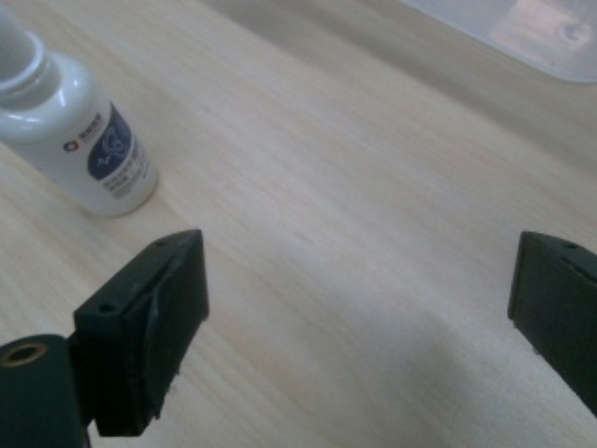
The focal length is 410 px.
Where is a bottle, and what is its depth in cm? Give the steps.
Pixel: (66, 122)
Edge pixels: (2, 142), (70, 58)
Span in pixels = √((70 - 2)² + (142 - 58)²) = 108 px
Real span ≈ 2.9 cm
Depth = focal length × real span / span in pixels = 410 × 2.9 / 108 = 11.0 cm
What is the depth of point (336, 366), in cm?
12.7
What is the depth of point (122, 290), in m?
0.068
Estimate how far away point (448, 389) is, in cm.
12.4
